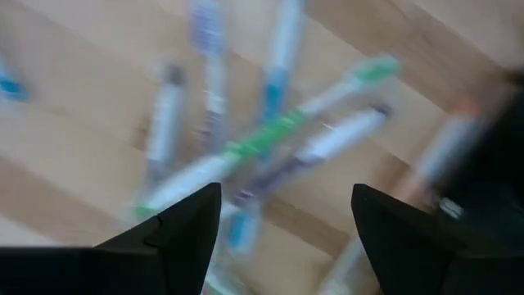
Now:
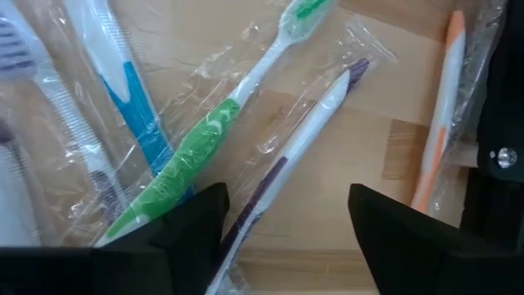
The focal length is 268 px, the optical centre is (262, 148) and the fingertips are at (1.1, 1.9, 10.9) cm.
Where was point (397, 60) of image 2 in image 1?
[407, 113]
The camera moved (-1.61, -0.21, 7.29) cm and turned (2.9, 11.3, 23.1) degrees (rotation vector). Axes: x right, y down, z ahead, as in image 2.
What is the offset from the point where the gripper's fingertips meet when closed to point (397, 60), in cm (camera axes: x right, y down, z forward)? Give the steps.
Same point in image 1: (407, 113)
Lens distortion: small
With the camera's turn undone = (407, 113) rotated by (-2.9, -11.3, -23.1) degrees = (325, 89)
Parallax in x = 325 − 397 = -72 px
Pixels from centre = 325 − 262 = 63 px
Depth = (focal length × move right − pixels from centre × move ahead) / parallax = (268 × (-1.61) − 63 × 7.29) / (-72) = (-431.48 − 459.27) / (-72) = -890.75 / (-72) = 12.4 cm
Right of the camera = (x − centre x) × depth / focal length = (397 − 262) × 12.4 / 268 = 6.2 cm
Down from the camera = (y − centre y) × depth / focal length = (60 − 148) × 12.4 / 268 = -4.1 cm
From the fingertips = (right, down, depth) − fingertips = (6.2, -4.1, 12.4) − (1.1, 1.9, 10.9) = (5.1, -6.0, 1.5) cm
If I closed now, would that point be between the fingertips? no
